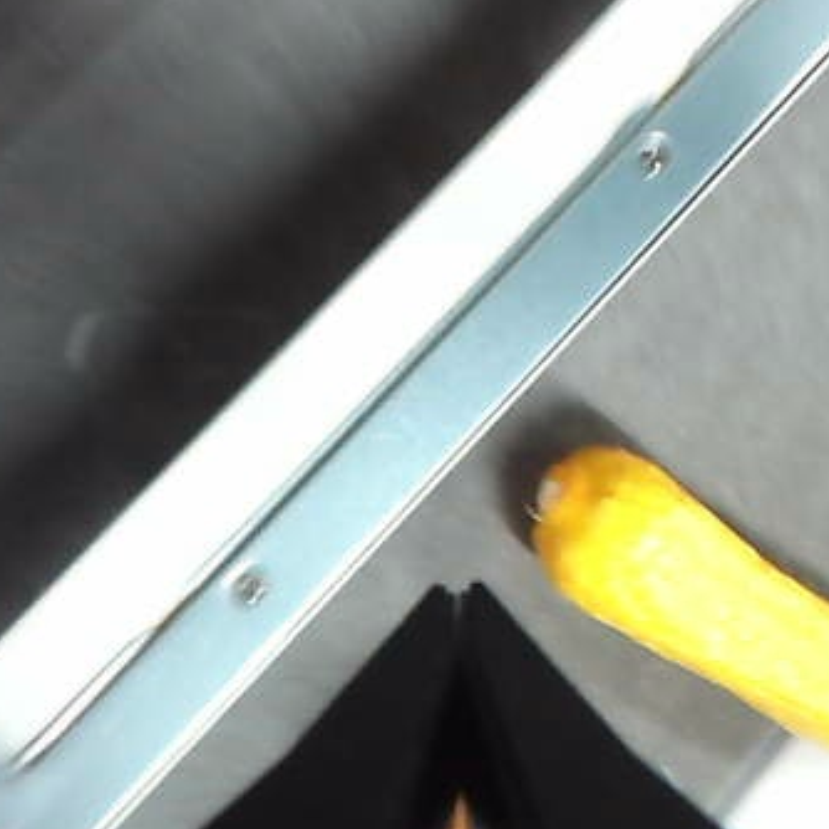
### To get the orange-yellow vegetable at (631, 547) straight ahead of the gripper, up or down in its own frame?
Down.

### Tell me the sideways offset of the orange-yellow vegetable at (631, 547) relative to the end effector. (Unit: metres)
Right: 0.039 m.

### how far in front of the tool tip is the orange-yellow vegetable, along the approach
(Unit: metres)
0.126 m.

